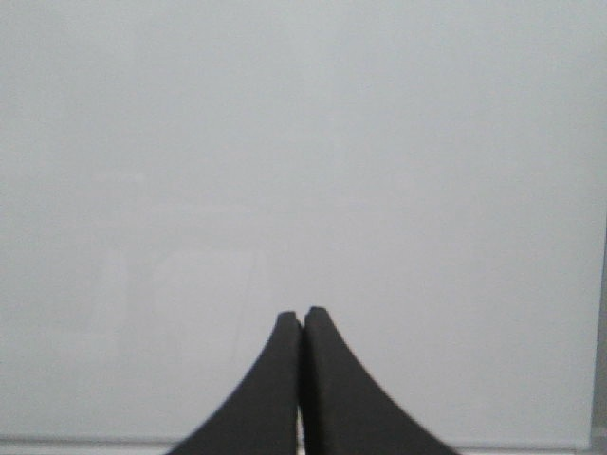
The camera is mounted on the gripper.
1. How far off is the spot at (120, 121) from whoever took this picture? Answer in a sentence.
The estimated depth of the spot at (120, 121) from the camera is 31.8 centimetres.
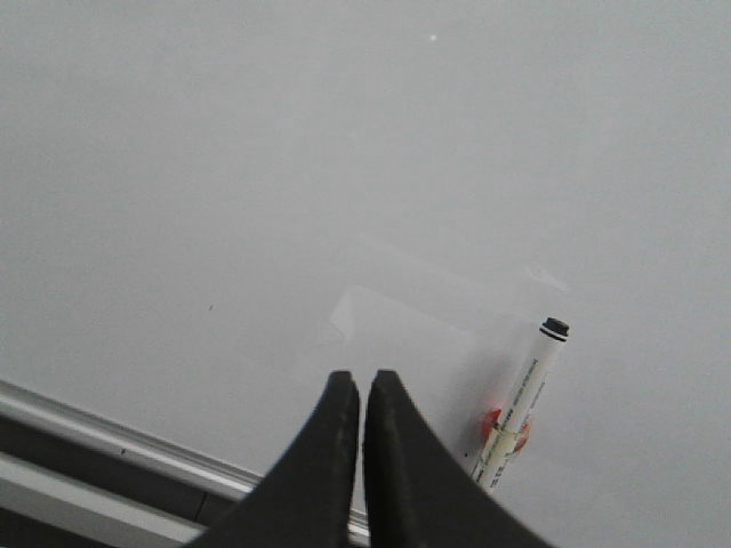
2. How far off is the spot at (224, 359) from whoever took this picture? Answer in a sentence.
The estimated depth of the spot at (224, 359) from the camera is 32.2 centimetres.
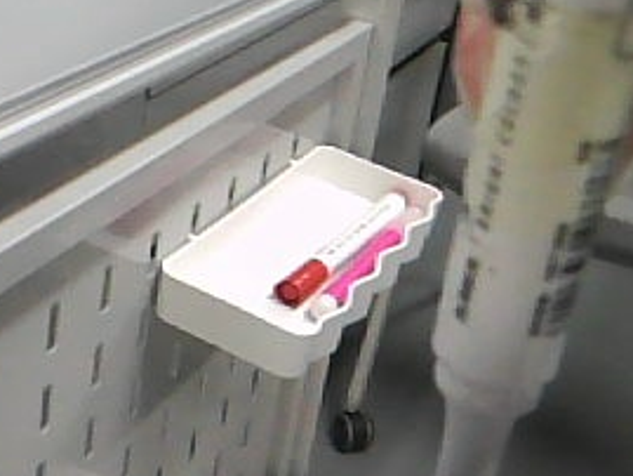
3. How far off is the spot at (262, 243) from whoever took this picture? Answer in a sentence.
The estimated depth of the spot at (262, 243) from the camera is 62.6 centimetres.
